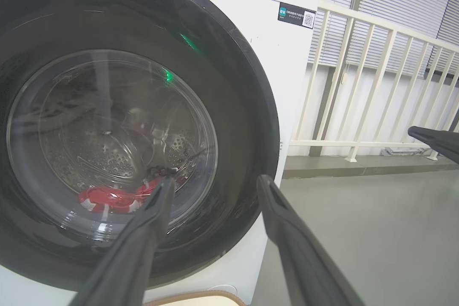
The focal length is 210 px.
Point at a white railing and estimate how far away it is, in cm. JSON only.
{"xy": [378, 131], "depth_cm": 158.6}
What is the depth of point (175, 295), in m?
0.444
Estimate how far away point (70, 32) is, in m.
0.227
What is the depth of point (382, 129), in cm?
162.5
